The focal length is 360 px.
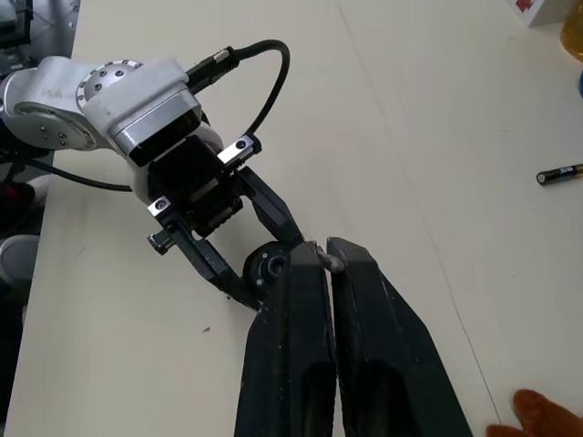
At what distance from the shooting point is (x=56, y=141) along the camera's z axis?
0.289m

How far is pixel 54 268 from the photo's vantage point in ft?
1.176

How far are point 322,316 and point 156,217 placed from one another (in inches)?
7.03

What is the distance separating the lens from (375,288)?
73 millimetres

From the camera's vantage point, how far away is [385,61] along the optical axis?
496 mm

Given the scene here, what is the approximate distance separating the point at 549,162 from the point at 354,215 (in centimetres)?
24.4

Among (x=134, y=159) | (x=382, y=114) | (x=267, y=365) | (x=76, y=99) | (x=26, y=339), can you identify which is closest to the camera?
(x=267, y=365)

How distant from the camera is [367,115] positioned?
17.76 inches

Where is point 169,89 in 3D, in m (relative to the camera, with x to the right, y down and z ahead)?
(-0.059, -0.063, 0.177)

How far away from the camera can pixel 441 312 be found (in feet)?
1.114

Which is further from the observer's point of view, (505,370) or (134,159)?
(505,370)

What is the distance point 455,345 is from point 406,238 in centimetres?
11.0

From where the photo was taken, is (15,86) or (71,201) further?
(71,201)

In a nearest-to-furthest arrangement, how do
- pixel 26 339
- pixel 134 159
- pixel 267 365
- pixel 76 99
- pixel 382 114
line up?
pixel 267 365, pixel 134 159, pixel 76 99, pixel 26 339, pixel 382 114

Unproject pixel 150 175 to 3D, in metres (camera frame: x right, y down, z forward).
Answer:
(-0.088, -0.027, 0.226)

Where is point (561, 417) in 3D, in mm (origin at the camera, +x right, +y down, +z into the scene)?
(211, 156, 278)

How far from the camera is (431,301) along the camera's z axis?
1.130 feet

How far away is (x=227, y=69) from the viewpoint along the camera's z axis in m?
0.206

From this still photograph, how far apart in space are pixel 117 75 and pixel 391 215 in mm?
284

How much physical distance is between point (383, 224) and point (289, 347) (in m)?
0.334

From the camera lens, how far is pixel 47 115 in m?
0.264

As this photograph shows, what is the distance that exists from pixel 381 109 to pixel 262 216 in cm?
29.3

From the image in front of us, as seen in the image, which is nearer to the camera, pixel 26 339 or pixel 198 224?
pixel 198 224
